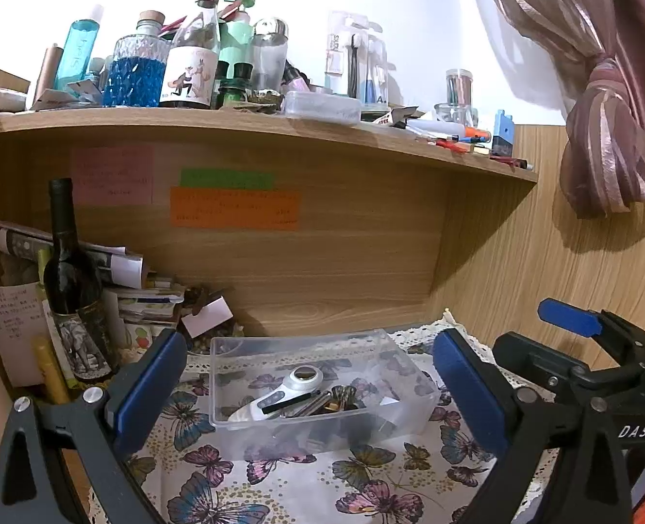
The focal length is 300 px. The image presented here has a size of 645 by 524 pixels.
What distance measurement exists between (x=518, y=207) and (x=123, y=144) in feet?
2.086

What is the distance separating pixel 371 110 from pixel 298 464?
0.391 meters

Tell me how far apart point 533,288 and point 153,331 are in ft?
1.866

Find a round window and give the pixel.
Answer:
[304,374]

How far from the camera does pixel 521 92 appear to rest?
409mm

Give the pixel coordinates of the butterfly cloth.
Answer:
[291, 505]

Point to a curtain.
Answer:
(602,126)

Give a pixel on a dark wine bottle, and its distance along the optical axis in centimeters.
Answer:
[73, 292], 22.4 centimeters

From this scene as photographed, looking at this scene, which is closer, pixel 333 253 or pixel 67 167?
pixel 67 167

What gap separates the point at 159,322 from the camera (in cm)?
34.4

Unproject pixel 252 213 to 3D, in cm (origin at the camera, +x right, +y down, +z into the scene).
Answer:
(-11.1, -7.6, 45.8)

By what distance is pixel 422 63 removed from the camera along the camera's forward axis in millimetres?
492

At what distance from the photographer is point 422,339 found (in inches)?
21.68

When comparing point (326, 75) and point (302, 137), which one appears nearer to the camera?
point (302, 137)

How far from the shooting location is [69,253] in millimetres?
224

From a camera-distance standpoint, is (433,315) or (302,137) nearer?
(302,137)

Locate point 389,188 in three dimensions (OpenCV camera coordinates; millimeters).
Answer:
(125, -134, 530)

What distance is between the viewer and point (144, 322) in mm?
330

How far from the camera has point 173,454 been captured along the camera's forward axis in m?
0.251

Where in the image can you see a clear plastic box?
(388, 411)

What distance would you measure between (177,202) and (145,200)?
0.051m

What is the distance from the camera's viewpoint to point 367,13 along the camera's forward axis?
420 mm
